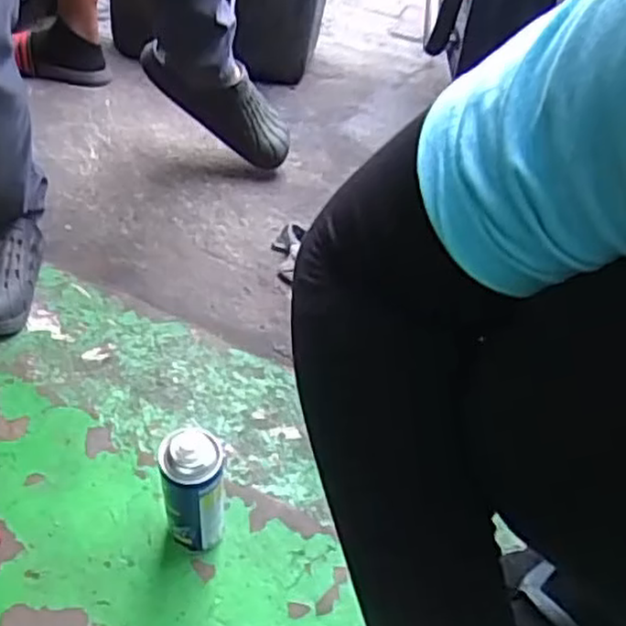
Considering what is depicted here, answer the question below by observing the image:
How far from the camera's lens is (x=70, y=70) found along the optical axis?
1401 mm

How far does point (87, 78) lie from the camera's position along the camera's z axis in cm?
141.3

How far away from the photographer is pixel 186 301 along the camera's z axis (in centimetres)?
96.9

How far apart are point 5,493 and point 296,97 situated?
1126mm

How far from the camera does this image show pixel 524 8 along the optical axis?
99.6 cm

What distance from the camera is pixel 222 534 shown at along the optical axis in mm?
668

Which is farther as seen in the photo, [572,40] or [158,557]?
[158,557]

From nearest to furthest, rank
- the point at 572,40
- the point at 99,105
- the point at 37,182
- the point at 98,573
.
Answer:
the point at 572,40
the point at 98,573
the point at 37,182
the point at 99,105

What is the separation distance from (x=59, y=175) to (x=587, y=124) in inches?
41.39

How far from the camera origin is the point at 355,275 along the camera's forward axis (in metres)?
0.34

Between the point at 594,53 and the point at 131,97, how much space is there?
1.30 metres

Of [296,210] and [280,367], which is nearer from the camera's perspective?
[280,367]

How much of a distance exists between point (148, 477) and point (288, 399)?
0.20m

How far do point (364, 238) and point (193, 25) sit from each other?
32.21 inches

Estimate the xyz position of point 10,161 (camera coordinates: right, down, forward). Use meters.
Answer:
(-0.324, -0.162, 0.741)

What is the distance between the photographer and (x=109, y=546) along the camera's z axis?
646 millimetres

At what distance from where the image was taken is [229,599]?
2.064 ft

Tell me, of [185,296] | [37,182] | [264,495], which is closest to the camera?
[264,495]

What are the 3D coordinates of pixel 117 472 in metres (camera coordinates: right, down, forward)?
(-0.197, 0.161, 0.697)

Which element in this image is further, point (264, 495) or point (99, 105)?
point (99, 105)

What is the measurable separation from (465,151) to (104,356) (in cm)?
61.1

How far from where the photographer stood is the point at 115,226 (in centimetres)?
107.4

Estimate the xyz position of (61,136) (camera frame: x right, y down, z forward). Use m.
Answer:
(-0.443, -0.310, 1.234)
